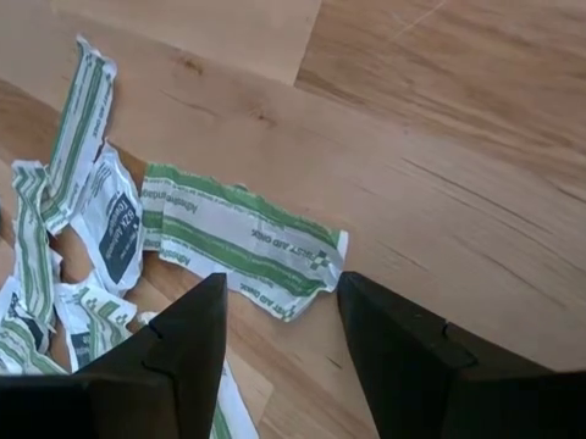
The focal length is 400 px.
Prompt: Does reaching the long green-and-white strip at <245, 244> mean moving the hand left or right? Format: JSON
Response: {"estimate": "left"}

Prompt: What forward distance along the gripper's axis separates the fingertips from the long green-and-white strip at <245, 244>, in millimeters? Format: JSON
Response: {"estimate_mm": 12}

